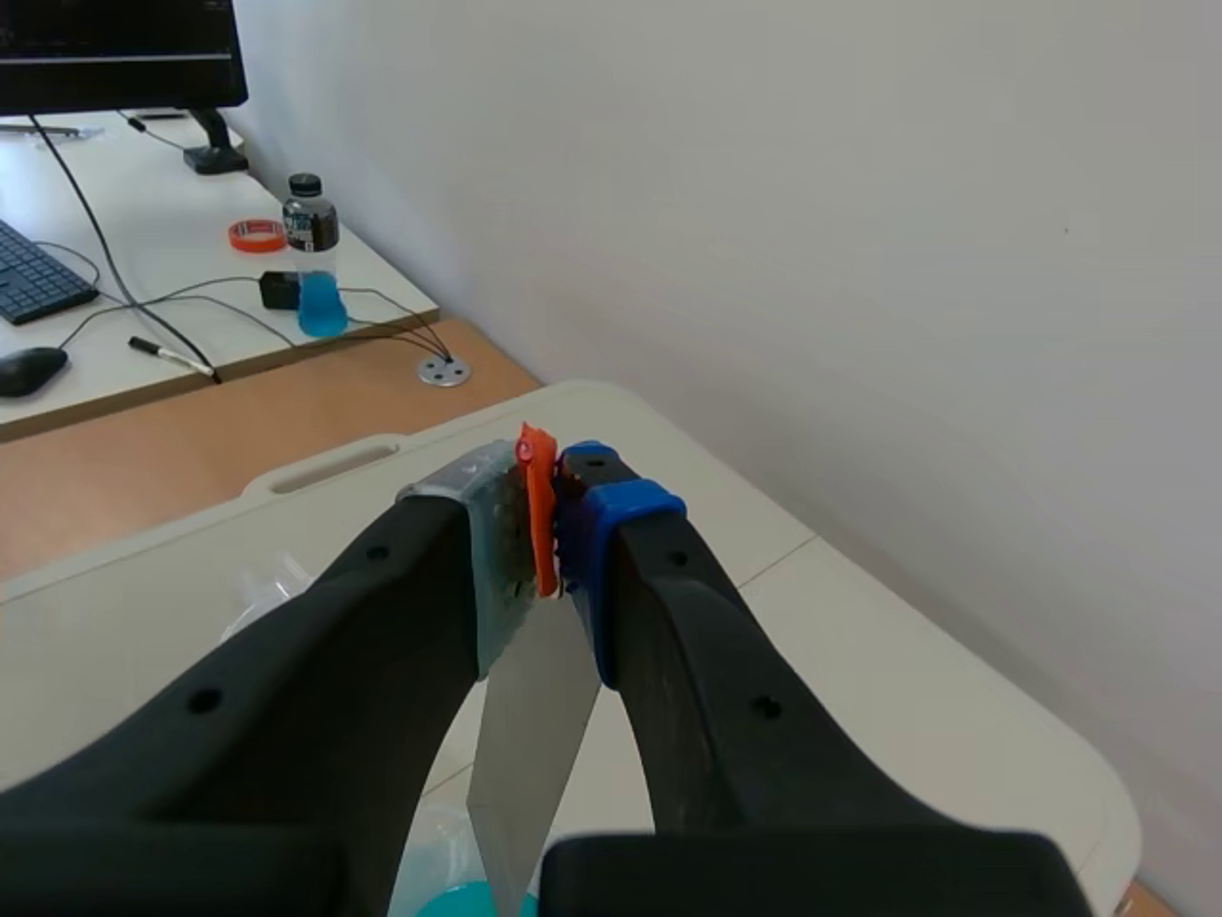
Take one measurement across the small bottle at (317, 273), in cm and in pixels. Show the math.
Physical span ≈ 22.7 cm
Opposite edges: (305, 175), (325, 336)
Span in pixels = sqrt((325 - 305)^2 + (336 - 175)^2) = 162 px
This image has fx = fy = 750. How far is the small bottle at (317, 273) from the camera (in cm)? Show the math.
Distance = focal length * physical span / span in pixels = 750 * 22.7 / 162 = 105.1 cm
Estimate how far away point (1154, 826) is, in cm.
62.0
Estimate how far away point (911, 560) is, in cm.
71.2
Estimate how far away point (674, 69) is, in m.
0.711
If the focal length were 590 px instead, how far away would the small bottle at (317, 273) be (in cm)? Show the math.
Distance = focal length * physical span / span in pixels = 590 * 22.7 / 162 = 82.7 cm
